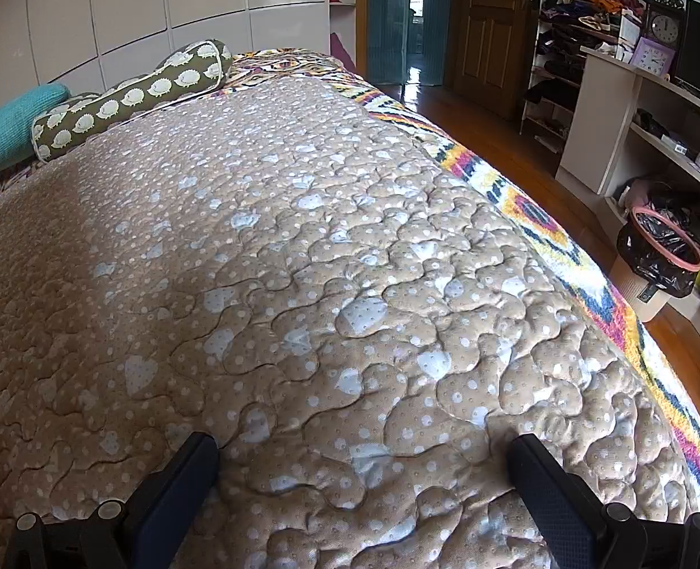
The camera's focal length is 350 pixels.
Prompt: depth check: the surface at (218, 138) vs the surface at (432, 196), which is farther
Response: the surface at (218, 138)

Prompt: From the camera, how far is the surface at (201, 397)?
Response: 113 millimetres

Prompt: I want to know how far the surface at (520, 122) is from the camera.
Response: 1861 millimetres

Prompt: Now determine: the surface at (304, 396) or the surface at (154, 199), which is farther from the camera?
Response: the surface at (154, 199)

